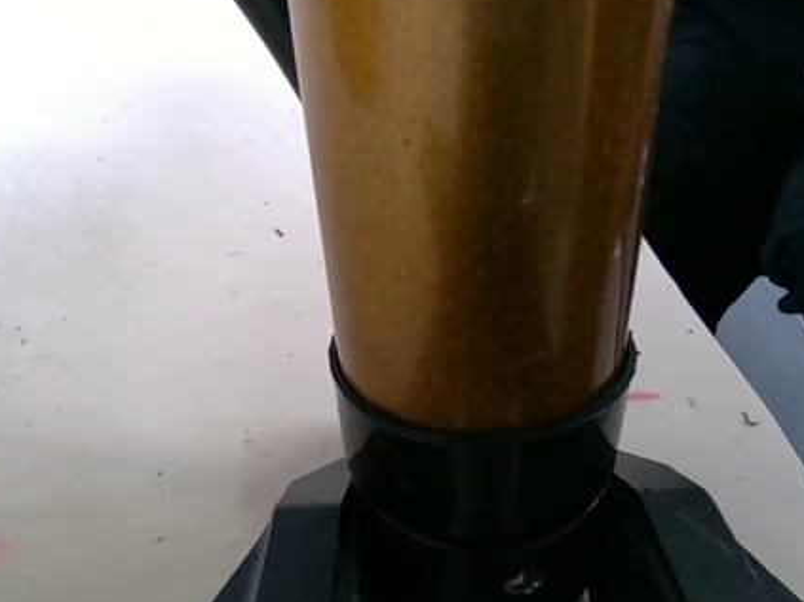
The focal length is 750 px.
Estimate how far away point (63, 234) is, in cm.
15.8
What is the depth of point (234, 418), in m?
0.120
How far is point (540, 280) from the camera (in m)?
0.058
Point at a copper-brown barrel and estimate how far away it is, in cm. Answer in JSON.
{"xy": [479, 75], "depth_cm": 5.1}
